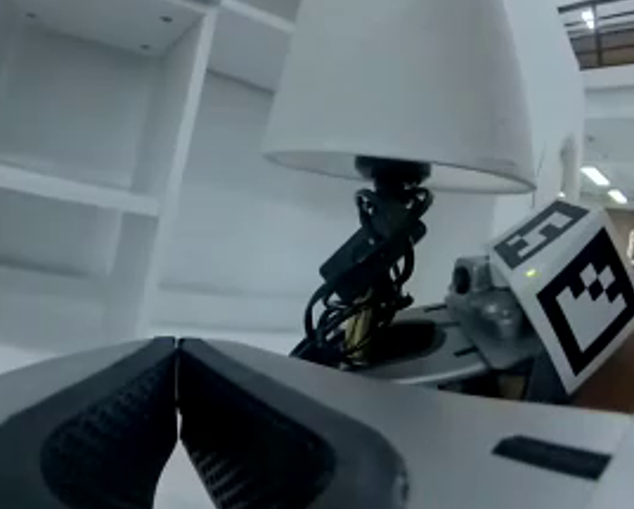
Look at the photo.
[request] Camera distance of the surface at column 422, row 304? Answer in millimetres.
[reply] It's about 947 mm away.
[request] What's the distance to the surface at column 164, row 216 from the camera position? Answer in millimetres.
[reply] About 358 mm.
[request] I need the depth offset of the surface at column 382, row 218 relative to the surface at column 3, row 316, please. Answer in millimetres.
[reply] -217 mm, approximately.
